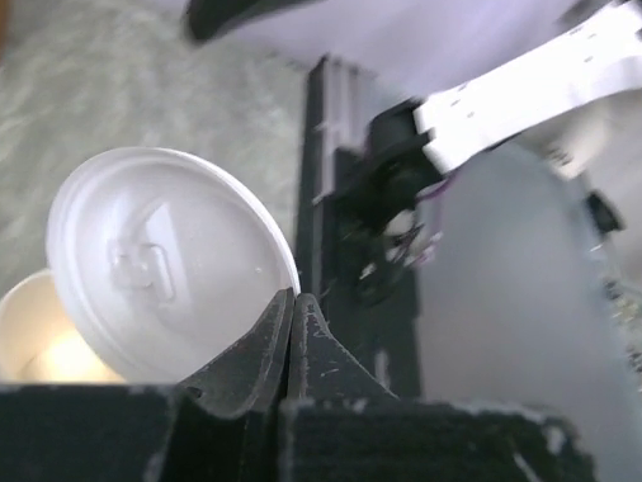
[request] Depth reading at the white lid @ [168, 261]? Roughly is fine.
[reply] I'd say 7 inches.
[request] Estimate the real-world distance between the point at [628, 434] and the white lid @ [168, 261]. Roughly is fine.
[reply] It comes to 27 inches.
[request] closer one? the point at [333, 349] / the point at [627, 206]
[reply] The point at [333, 349] is nearer the lens.
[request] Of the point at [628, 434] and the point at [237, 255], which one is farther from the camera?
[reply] The point at [628, 434], I'd say.
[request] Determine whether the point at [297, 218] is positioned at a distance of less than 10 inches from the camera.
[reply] No.
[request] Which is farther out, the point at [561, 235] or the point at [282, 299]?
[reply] The point at [561, 235], by depth.
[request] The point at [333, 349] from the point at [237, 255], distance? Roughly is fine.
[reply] Estimated: 3 inches.
